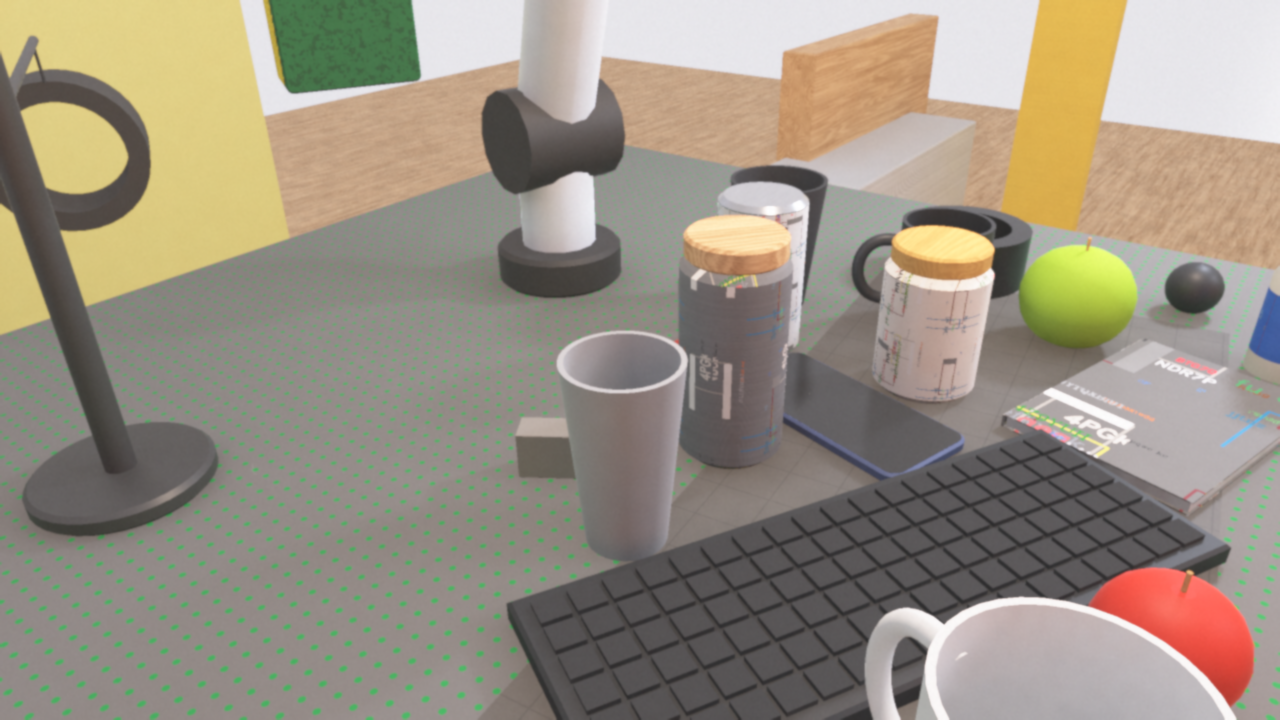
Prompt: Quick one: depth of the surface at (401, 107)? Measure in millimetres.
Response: 5008

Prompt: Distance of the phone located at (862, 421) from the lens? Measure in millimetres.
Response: 604

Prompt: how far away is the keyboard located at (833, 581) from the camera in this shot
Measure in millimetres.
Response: 457

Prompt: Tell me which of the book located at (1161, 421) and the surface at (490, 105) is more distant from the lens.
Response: surface at (490, 105)

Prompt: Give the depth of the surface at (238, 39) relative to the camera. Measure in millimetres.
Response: 1911

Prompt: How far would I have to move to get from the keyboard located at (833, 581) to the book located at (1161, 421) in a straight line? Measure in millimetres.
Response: 289

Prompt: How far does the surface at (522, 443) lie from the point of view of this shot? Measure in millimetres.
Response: 555

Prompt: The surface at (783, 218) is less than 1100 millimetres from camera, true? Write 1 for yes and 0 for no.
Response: 1

